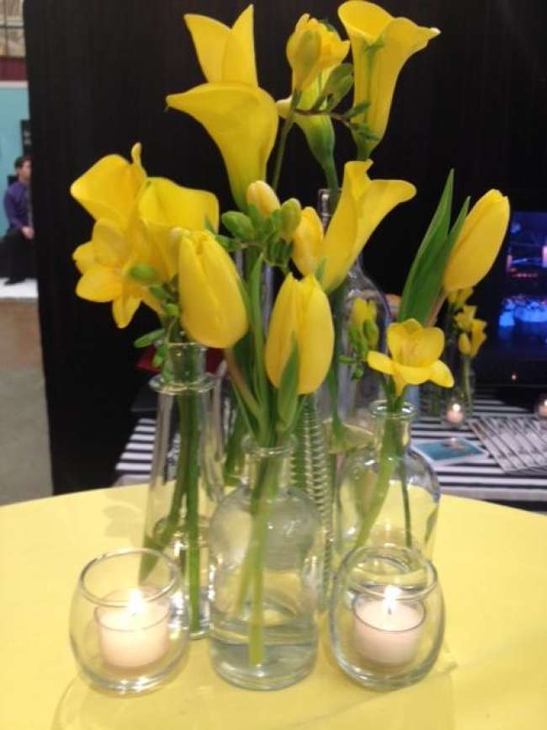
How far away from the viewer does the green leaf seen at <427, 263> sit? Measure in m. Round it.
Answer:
Roughly 0.64 m.
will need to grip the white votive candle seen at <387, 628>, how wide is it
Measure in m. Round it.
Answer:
I'd estimate 0.04 m.
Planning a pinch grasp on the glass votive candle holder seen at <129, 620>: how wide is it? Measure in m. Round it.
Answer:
Somewhere near 0.06 m.
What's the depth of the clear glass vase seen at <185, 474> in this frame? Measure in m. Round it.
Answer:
0.65 m or so.
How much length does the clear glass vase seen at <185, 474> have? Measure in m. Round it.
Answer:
It measures roughly 0.16 m.
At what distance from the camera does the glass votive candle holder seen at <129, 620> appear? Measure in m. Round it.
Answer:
I'd say 0.65 m.
